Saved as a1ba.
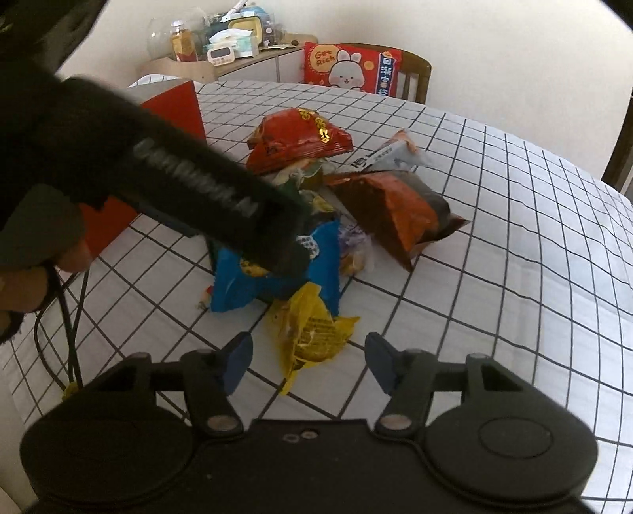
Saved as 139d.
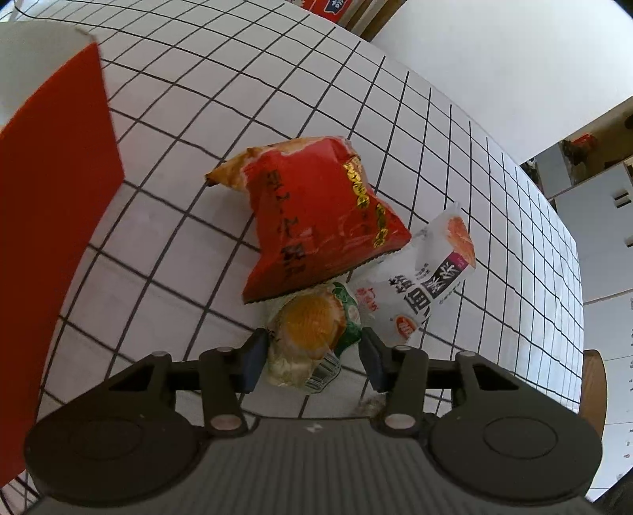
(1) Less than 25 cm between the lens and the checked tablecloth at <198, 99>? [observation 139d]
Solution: Yes
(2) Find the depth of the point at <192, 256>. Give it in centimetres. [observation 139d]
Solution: 16.6 cm
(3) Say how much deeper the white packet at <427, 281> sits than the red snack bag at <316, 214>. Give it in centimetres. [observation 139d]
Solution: 4.5 cm
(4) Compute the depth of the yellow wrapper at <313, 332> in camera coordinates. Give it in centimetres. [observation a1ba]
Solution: 13.6 cm
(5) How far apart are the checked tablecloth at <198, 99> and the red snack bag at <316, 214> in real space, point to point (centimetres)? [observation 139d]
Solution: 15.0 cm
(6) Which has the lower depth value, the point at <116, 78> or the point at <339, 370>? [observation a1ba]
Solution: The point at <339, 370>
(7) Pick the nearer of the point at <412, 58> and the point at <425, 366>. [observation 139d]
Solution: The point at <425, 366>
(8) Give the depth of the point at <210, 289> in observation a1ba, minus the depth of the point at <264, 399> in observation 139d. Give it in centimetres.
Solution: 3.6 cm
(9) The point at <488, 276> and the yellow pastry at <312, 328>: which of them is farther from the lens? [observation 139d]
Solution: The point at <488, 276>
